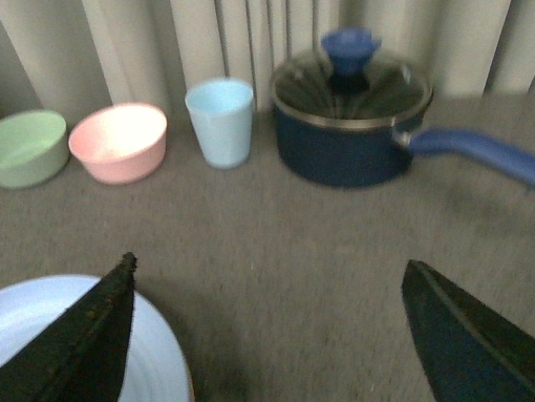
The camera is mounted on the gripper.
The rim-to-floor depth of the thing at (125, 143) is 4.1 centimetres.
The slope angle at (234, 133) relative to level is 83°.
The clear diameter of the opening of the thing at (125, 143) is 10.4 centimetres.
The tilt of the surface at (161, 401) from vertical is 54°.
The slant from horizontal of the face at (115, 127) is 55°.
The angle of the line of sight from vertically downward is 47°.
